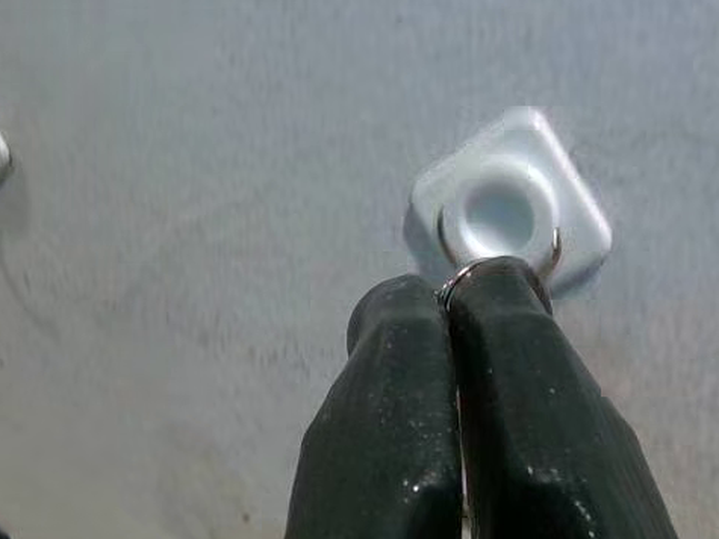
| distance from camera to the white hook | 143 millimeters. |
| nearer the camera, pixel x=430, y=421 or pixel x=65, y=244 | Pixel x=430, y=421. |
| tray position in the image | Tray not found. |
